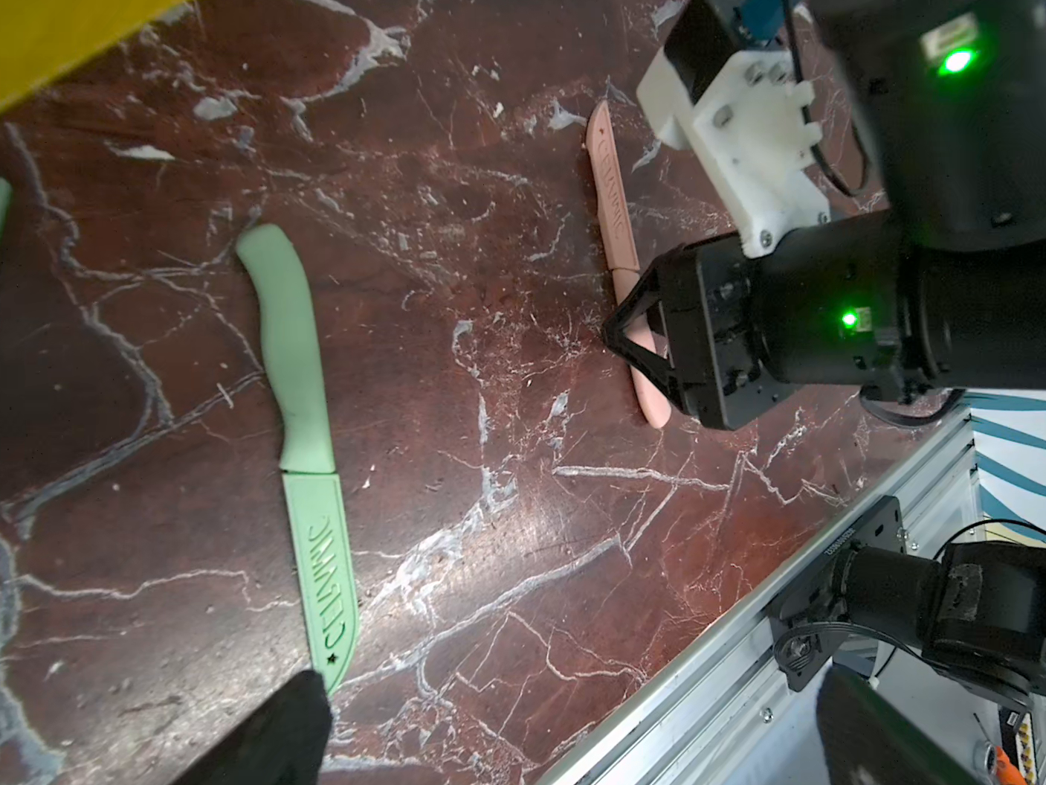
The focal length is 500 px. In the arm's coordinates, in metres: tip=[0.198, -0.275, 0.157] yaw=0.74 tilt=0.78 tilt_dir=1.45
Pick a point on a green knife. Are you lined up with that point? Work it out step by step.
Green knife: at (305, 395)
Where the gripper would land if it went straight down: (367, 535)
Gap right in the picture ≈ -0.026 m
Gap up in the picture ≈ 0.055 m
Picture right, in the arm's axes = (cos(yaw), sin(yaw)) = (cos(0.74), sin(0.74)) = (0.738, 0.674)
Picture up, in the arm's axes = (-sin(yaw), cos(yaw)) = (-0.674, 0.738)
Move = gap right · picture right + gap up · picture up = -0.026 · (0.738, 0.674) + 0.055 · (-0.674, 0.738) = (-0.056, 0.023) m
Target = tip + move = (0.198, -0.275) + (-0.056, 0.023) = (0.142, -0.252) m
Length of the move = √((-0.056)² + 0.023²) = 0.061 m
Lined up (within 0.02 m)? 0.061 ≥ 0.02, so no
